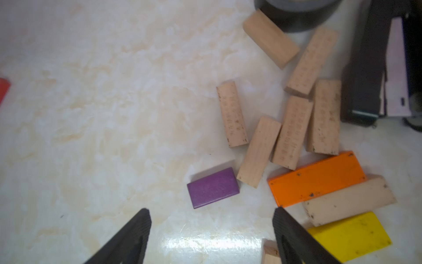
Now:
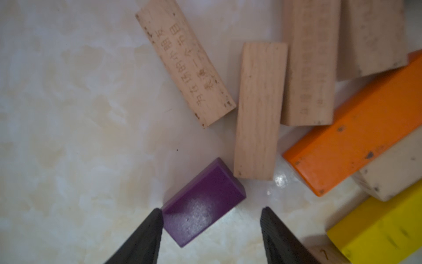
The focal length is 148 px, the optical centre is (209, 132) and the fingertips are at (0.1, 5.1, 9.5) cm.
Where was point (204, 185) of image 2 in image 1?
[218, 177]
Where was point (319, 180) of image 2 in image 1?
[281, 198]
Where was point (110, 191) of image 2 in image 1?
[165, 162]
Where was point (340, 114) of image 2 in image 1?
[300, 167]
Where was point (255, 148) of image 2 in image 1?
[252, 167]
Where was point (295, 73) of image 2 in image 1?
[281, 138]
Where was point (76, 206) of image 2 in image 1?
[142, 163]
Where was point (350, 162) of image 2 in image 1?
[300, 195]
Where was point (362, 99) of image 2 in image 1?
[313, 164]
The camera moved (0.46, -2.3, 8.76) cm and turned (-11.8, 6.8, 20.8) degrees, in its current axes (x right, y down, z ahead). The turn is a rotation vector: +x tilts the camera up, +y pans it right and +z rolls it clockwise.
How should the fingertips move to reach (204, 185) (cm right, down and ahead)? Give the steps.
Match in image 1: (218, 177)
Lens distortion: small
With the camera's turn undone = (218, 177) rotated by (11.8, -6.8, -20.8) degrees = (210, 143)
Parallax in y = 143 - 185 = -42 px
Pixels from centre = 143 - 132 = 11 px
Depth = (focal length * move down - pixels from centre * move ahead) / parallax = (148 * (-2.3) - 11 * 8.76) / (-42) = (-340.4 - 96.36) / (-42) = -436.76 / (-42) = 10.4 cm
Right of the camera: about -0.3 cm
Down from the camera: about 3.5 cm
Offset = (right, down, depth) - fingertips = (-0.3, 3.5, 10.4) - (0.1, 5.1, 9.5) = (-0.4, -1.6, 0.9) cm
Between the fingers? maybe
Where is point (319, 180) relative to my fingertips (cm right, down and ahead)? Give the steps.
Match in image 1: (281, 198)
Lens distortion: small
With the camera's turn undone = (281, 198) rotated by (11.8, -6.8, -20.8) degrees = (269, 139)
Parallax in x = 269 - 319 = -50 px
Pixels from centre = 269 - 209 = 60 px
Depth = (focal length * move right - pixels from centre * move ahead) / parallax = (148 * 0.46 - 60 * 8.76) / (-50) = (68.08 - 525.6) / (-50) = -457.52 / (-50) = 9.2 cm
Right of the camera: about 6.8 cm
Down from the camera: about 2.8 cm
Offset = (right, down, depth) - fingertips = (6.8, 2.8, 9.2) - (0.1, 5.1, 9.5) = (6.7, -2.3, -0.3) cm
Between the fingers? no
